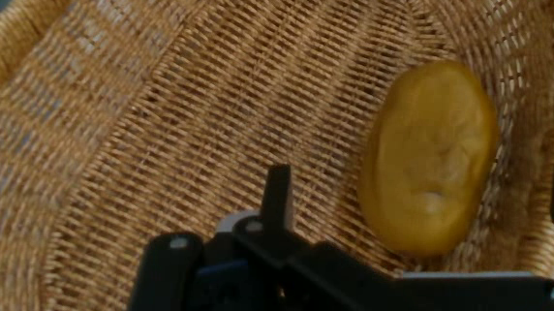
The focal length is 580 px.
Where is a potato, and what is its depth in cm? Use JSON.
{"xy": [433, 139], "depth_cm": 25.1}
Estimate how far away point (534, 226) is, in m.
0.23
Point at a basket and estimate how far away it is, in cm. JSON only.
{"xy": [220, 28], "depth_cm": 35.1}
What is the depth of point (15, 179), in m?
0.29
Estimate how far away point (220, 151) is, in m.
0.32
